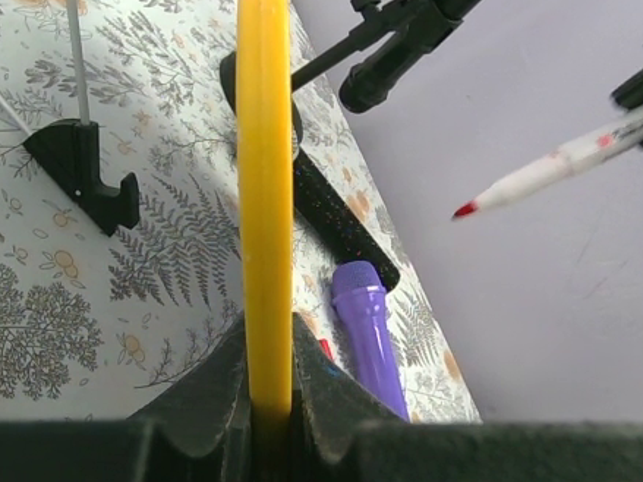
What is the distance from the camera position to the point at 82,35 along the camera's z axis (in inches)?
15.49

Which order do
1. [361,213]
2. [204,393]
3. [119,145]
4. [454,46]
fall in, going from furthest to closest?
[454,46] → [361,213] → [119,145] → [204,393]

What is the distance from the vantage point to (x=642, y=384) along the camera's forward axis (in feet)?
2.352

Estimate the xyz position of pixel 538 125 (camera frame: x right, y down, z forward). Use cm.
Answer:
(27.3, -14.6, 74.8)

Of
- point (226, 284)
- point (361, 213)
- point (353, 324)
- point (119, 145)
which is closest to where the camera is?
point (119, 145)

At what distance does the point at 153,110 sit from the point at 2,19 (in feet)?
0.393

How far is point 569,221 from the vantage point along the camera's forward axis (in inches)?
29.08

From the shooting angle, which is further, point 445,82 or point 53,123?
point 445,82

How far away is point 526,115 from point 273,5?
0.743 meters

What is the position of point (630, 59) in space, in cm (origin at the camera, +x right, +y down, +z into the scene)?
(36.1, -21.3, 70.0)

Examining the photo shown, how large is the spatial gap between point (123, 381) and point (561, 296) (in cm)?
60.7

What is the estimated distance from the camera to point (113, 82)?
1.316 ft

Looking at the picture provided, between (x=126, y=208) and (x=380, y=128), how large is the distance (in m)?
0.572

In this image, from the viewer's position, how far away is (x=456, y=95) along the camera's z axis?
2.592ft

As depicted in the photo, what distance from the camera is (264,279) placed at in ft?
0.242

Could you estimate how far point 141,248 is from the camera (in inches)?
13.95

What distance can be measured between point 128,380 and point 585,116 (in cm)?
64.0

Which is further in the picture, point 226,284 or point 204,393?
point 226,284

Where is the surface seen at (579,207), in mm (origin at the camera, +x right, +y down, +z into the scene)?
(318, -41, 733)

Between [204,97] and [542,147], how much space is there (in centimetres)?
45.3

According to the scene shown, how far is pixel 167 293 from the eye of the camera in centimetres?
35.7

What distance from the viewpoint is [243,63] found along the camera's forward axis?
0.224ft
